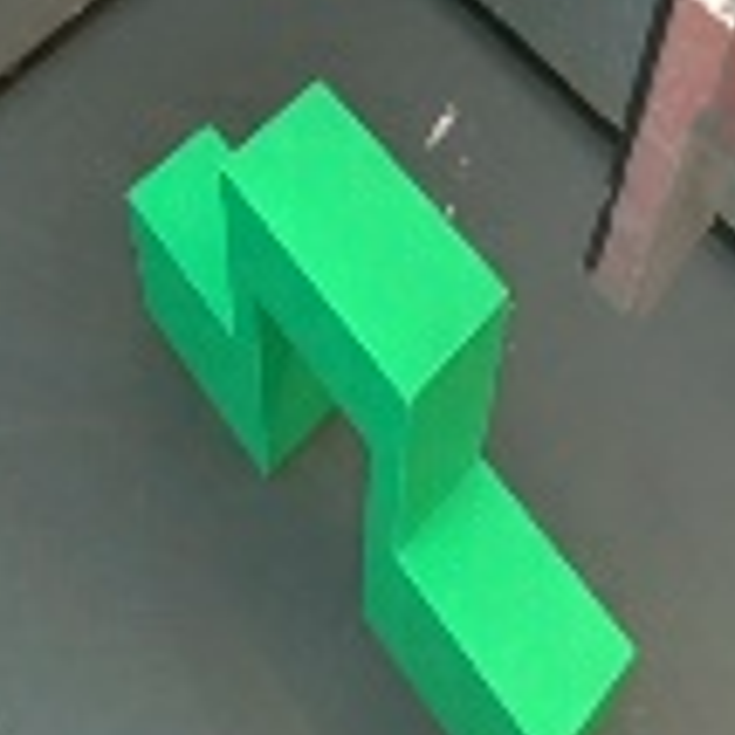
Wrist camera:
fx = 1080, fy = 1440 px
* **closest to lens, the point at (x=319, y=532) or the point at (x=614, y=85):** The point at (x=319, y=532)
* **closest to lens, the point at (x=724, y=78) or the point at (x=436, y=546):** The point at (x=724, y=78)
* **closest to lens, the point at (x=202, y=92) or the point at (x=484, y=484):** The point at (x=484, y=484)
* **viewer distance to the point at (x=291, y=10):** 39.5 cm
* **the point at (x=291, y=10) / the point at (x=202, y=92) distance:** 4.4 cm
